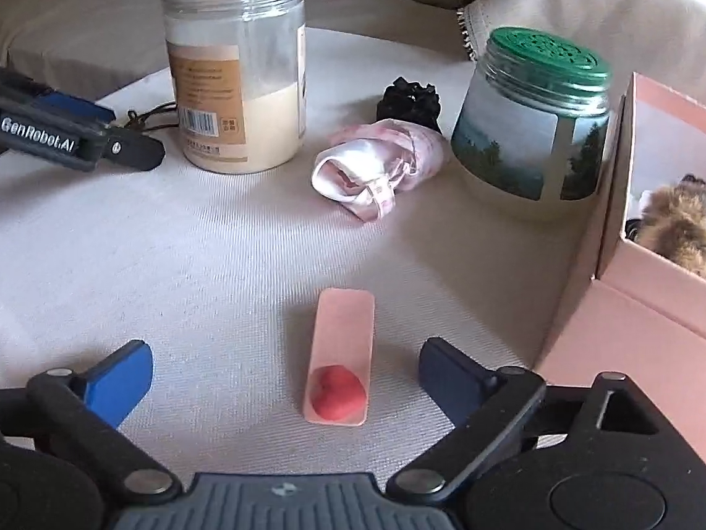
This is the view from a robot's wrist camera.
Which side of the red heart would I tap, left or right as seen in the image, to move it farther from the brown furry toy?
right
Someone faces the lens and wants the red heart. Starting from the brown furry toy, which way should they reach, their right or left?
right
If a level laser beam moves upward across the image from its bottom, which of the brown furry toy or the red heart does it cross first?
the red heart
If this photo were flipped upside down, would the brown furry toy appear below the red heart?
yes
